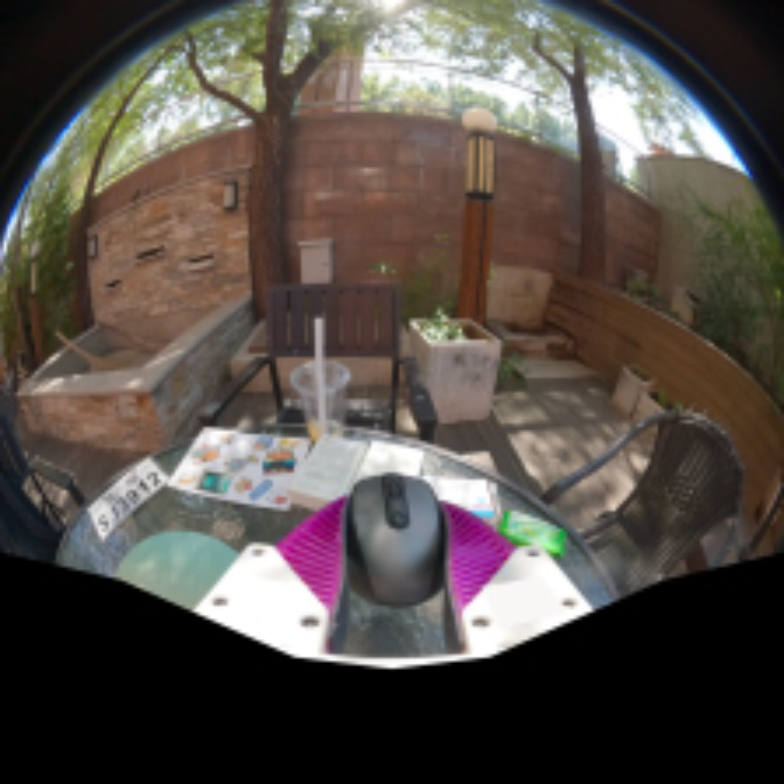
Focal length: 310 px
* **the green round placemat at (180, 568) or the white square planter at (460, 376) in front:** The green round placemat.
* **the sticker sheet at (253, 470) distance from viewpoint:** 41.2 centimetres.
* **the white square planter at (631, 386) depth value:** 184.8 centimetres.
